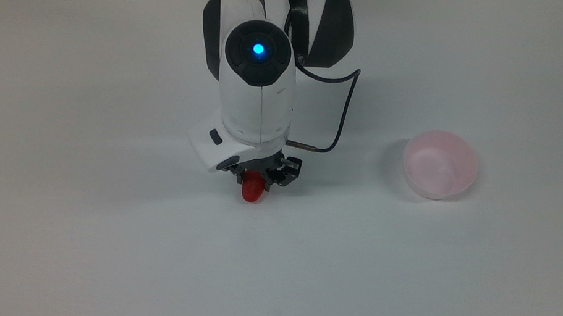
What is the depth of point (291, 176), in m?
0.806
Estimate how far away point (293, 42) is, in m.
0.638
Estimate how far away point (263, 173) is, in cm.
81.3
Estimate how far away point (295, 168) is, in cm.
80.0
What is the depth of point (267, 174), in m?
0.812
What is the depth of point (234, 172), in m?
0.847
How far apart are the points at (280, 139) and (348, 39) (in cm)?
14.6
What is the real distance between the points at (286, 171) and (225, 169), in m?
0.101
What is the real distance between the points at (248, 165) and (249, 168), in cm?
0.8
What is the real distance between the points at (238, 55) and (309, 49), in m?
0.119
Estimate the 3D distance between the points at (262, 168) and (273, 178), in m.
0.086
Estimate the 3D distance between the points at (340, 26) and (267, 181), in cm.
29.4
